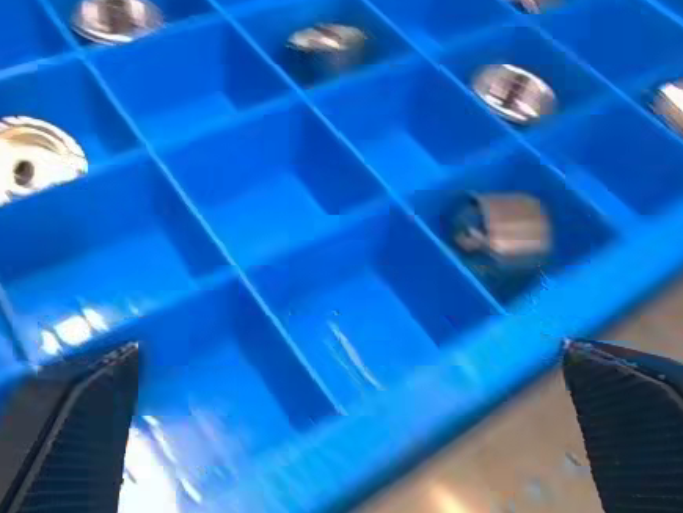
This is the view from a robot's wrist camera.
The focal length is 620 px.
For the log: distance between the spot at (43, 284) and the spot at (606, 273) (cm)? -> 17.2 cm
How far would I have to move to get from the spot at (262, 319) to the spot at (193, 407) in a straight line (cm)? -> 3.9 cm
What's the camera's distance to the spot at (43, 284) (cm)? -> 19.8 cm
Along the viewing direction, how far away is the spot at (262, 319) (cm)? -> 17.6 cm
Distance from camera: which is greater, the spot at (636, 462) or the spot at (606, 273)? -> the spot at (606, 273)
